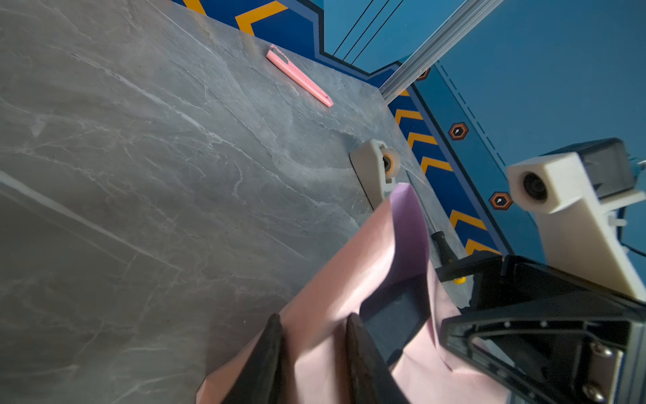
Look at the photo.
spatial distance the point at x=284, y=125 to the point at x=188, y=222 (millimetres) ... 192
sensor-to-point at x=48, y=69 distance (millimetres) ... 180
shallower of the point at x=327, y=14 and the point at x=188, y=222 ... point at x=188, y=222
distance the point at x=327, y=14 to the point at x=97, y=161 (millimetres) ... 440
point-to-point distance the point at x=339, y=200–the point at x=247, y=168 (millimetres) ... 144
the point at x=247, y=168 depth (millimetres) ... 259
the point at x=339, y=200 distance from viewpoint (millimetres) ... 339
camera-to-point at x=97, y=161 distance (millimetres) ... 175
